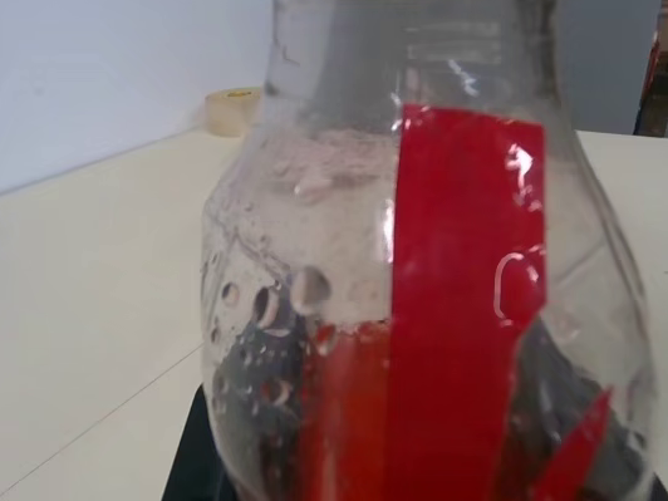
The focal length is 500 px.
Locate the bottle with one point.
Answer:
(427, 304)

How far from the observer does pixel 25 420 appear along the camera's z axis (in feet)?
0.838

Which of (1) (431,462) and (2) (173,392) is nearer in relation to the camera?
(1) (431,462)

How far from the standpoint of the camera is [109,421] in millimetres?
251

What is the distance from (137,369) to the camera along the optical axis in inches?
11.12

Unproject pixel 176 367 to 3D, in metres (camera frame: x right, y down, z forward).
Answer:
(-0.089, 0.066, 0.282)

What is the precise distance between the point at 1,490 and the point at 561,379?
242mm

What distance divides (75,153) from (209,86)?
0.223 metres

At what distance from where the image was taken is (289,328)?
0.209 feet

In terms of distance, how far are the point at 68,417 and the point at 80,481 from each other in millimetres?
44

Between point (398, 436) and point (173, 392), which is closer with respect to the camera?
point (398, 436)

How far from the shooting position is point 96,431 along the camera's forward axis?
246mm

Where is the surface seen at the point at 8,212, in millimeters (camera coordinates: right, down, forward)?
(-331, -38, 501)

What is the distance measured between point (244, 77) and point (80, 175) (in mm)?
307

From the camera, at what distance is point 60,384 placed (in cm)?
27.6

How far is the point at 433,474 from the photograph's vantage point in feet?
0.174

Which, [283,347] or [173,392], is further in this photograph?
[173,392]

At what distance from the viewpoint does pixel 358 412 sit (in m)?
0.056
